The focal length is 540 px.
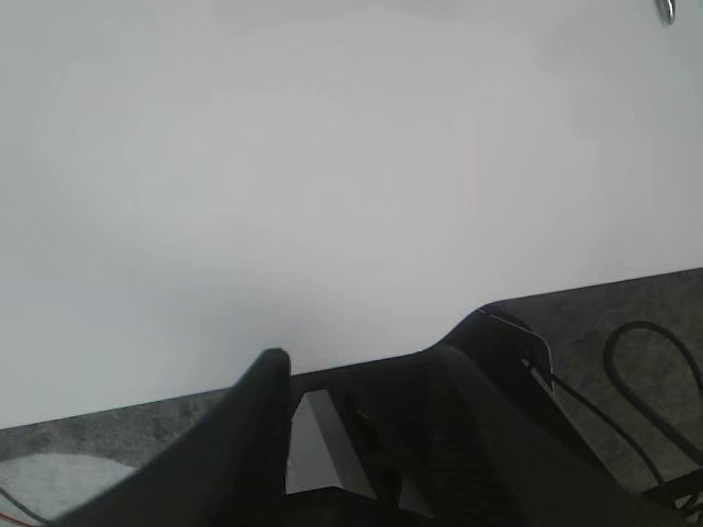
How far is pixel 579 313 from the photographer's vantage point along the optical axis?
151.2cm

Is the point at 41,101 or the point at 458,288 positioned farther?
the point at 458,288

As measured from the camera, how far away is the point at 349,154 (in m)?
0.349

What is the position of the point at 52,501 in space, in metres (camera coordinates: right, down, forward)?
(-0.644, 0.549, 1.170)

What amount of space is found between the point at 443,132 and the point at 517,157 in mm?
57

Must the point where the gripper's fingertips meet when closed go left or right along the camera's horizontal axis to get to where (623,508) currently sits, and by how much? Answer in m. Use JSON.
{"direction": "right", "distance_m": 0.029}

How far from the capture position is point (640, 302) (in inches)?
61.31

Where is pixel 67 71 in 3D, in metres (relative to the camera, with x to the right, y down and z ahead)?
(-0.164, -0.100, 0.314)

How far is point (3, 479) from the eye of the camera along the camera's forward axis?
1153 mm

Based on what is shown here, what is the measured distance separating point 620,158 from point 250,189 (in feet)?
0.863

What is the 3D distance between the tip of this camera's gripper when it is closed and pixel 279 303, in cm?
22.2

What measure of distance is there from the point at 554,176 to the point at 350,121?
0.149m

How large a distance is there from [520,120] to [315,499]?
291 millimetres

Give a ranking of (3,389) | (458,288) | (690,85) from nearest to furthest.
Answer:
(3,389) → (458,288) → (690,85)

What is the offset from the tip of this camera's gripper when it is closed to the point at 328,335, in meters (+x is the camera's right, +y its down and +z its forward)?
(-0.017, 0.025, 0.223)

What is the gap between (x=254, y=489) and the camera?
8.5 centimetres

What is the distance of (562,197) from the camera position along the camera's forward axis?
0.382 metres

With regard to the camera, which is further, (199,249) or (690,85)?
(690,85)

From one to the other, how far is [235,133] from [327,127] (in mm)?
58

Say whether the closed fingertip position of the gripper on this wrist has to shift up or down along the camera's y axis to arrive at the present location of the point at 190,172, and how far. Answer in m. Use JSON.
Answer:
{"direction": "up", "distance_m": 0.076}

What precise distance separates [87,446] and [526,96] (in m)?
1.200

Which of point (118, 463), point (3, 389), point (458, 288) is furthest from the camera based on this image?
point (118, 463)

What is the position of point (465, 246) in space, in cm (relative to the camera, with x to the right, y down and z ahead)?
(7.7, 0.0, 36.6)

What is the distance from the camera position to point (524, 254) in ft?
1.231

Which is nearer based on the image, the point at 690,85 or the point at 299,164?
the point at 299,164

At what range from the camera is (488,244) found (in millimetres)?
369

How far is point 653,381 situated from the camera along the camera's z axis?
61.87 inches
